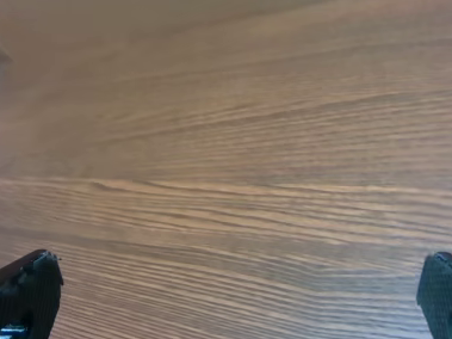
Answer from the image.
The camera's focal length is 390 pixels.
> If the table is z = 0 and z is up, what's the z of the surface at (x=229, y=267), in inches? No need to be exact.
0 inches
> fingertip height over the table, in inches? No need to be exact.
7 inches
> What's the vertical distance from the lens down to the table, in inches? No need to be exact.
10 inches
